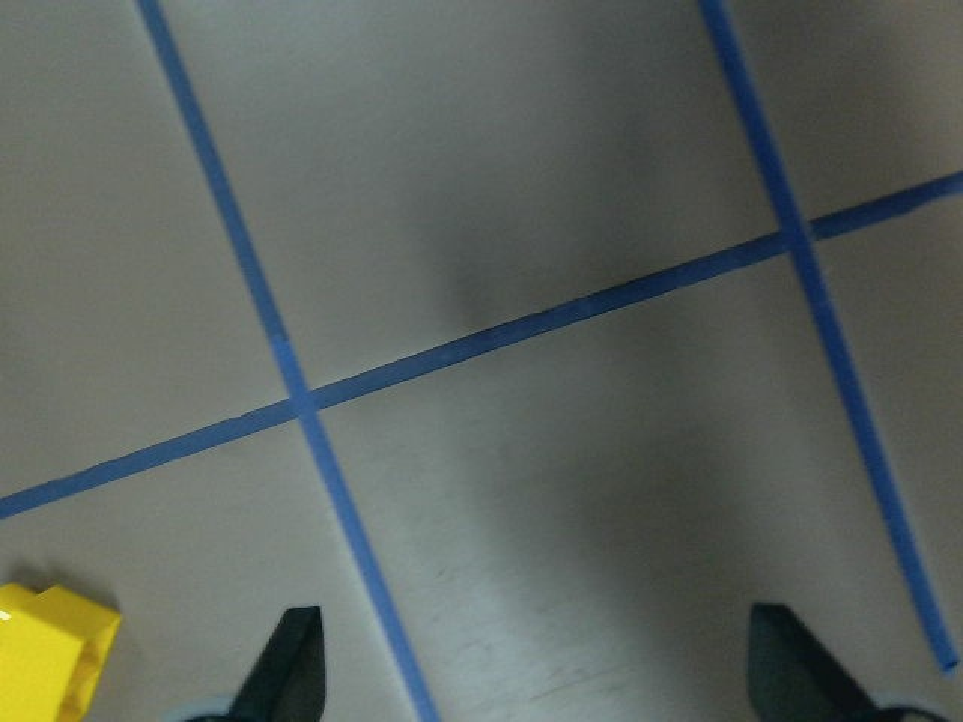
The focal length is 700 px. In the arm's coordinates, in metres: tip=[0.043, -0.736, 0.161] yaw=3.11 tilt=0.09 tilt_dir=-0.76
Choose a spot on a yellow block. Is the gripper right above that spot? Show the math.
Yellow block: at (57, 635)
Spot straight below the gripper: (540, 469)
Gap right in the image ~ -0.219 m
Gap up in the image ~ -0.070 m
Image right, in the arm's axes = (cos(yaw), sin(yaw)) = (cos(3.11), sin(3.11)) = (-1.000, 0.032)
Image up, in the arm's axes = (-sin(yaw), cos(yaw)) = (-0.032, -1.000)
Move = gap right * image right + gap up * image up = -0.219 * (-1.000, 0.032) + (-0.070) * (-0.032, -1.000) = (0.221, 0.063) m
New position = tip + move = (0.043, -0.736) + (0.221, 0.063) = (0.264, -0.673) m
Length of the move = sqrt(0.221**2 + 0.063**2) = 0.230 m
Lined up (within 0.02 m)? 0.230 >= 0.02, so no
